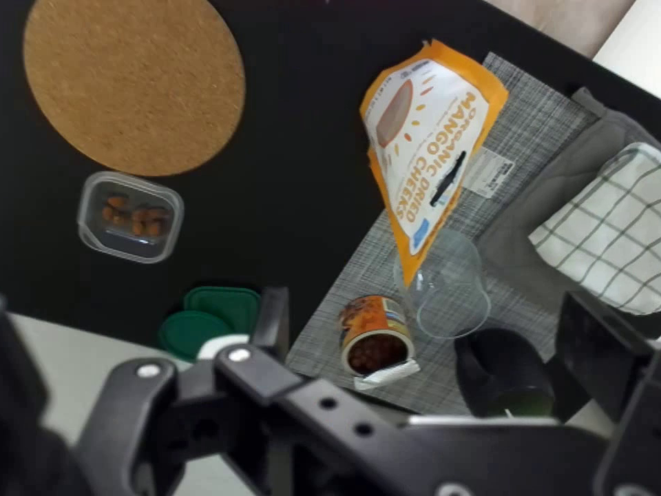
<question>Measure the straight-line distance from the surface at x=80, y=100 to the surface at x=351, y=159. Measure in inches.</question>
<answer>9.9 inches</answer>
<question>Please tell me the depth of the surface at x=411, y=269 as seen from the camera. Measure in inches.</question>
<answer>14.2 inches</answer>
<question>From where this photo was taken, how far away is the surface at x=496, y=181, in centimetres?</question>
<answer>51.7 centimetres</answer>
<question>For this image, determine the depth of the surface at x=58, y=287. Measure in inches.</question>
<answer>22.3 inches</answer>
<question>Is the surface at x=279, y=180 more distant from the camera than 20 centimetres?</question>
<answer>Yes</answer>
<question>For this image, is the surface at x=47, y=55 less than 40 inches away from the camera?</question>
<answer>Yes</answer>
